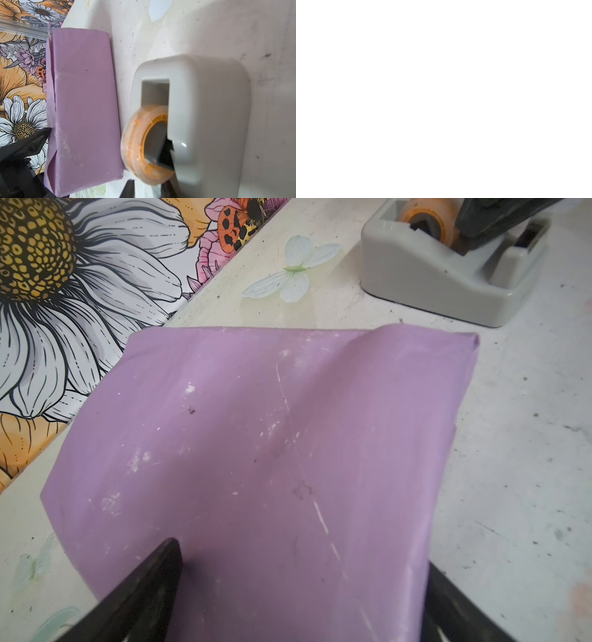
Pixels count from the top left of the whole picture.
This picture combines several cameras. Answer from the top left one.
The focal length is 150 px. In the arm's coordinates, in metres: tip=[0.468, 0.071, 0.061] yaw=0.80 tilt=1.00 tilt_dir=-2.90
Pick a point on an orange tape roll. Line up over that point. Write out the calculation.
Orange tape roll: at (141, 144)
Spot straight below the gripper: (189, 168)
Offset right in the picture ≈ 0.012 m, after correcting for the viewing angle (in raw pixels, the point is left of the landing spot)
Offset up in the picture ≈ 0.031 m
Picture right, in the arm's axes = (cos(yaw), sin(yaw)) = (cos(0.80), sin(0.80)) = (0.697, 0.717)
Picture up, in the arm's axes = (-sin(yaw), cos(yaw)) = (-0.717, 0.697)
Move = offset right · picture right + offset up · picture up = 0.012 · (0.697, 0.717) + 0.031 · (-0.717, 0.697) = (-0.014, 0.030) m
Target = tip + move = (0.468, 0.071) + (-0.014, 0.030) = (0.454, 0.101) m
Length of the move = √((-0.014)² + 0.030²) = 0.033 m
Lined up already (within 0.02 m)? 0.033 ≥ 0.02, so no
